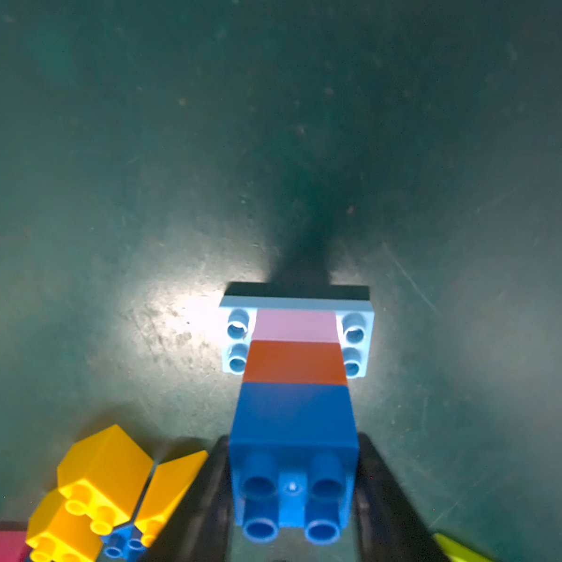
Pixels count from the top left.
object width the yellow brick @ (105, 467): 43 mm
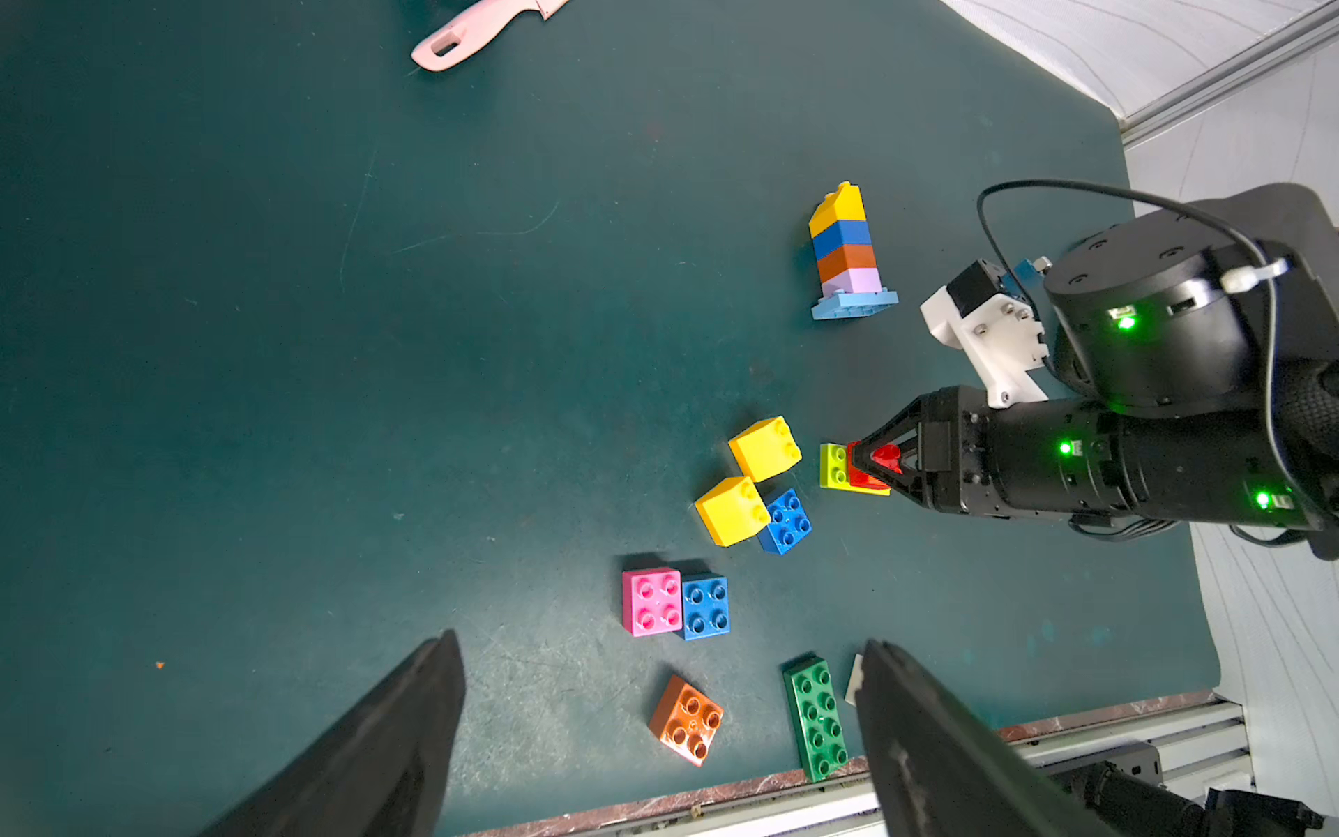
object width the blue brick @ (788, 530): 36 mm
